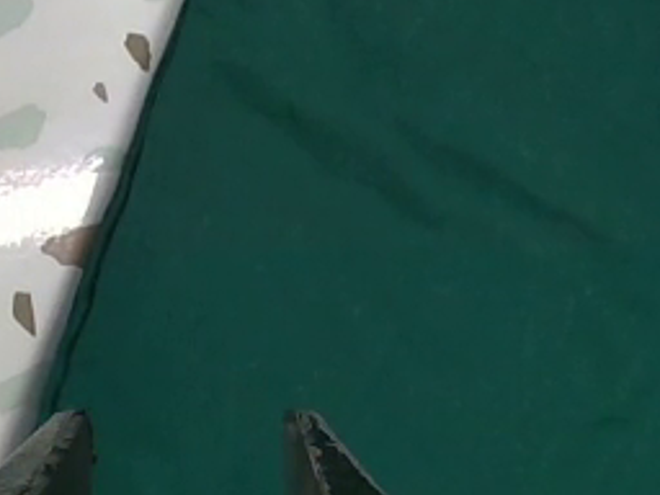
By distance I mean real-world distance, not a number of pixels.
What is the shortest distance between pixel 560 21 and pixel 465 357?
11.7 centimetres

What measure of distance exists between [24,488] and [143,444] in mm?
169

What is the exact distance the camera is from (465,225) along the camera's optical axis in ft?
1.100

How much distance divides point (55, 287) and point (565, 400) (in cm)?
23.1

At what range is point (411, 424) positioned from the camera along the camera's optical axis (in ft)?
1.136

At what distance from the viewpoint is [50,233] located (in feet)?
0.793

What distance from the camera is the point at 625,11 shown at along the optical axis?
1.187ft

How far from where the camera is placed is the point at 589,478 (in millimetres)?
434

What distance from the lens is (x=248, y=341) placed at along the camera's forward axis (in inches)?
11.31

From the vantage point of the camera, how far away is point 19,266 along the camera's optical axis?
0.239 meters

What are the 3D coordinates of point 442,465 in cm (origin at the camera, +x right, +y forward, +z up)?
(4.0, 36.4, -7.8)

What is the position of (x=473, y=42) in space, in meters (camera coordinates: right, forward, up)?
(0.044, 0.314, 0.063)

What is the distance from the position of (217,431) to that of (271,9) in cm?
12.0

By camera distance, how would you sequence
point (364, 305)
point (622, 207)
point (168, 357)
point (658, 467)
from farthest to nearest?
point (658, 467)
point (622, 207)
point (364, 305)
point (168, 357)

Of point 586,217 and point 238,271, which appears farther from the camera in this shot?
point 586,217

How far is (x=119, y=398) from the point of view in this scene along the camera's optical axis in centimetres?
26.3

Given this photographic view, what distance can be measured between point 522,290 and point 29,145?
0.197 metres

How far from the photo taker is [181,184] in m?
0.257

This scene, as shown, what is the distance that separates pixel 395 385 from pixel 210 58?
0.135 m

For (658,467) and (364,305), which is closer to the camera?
(364,305)

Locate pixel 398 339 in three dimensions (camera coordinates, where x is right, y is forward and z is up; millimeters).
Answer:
(22, 329, -30)

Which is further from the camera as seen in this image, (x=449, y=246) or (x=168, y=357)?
(x=449, y=246)

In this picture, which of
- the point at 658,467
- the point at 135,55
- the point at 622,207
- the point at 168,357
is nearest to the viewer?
the point at 135,55
